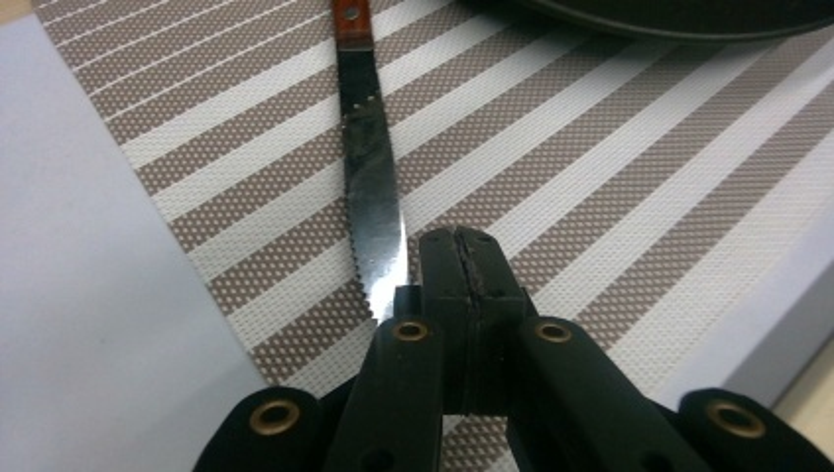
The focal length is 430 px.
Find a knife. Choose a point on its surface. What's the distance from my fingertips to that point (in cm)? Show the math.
Where the fingertips would meet: pixel (453, 264), depth: about 11.4 cm
Knife: pixel (374, 197), depth: about 12.2 cm
Ahead = object depth - fingertip depth = 12.2 - 11.4 = 0.8 cm
Right of the fingertips: about -2.2 cm
Down from the fingertips: about -1.9 cm
Total distance = sqrt(ahead^2 + right^2 + down^2) = sqrt(0.8^2 + (-2.2)^2 + (-1.9)^2) = 3.0 cm
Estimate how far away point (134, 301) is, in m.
0.111
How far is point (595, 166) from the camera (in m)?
0.134
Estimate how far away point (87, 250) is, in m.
0.116
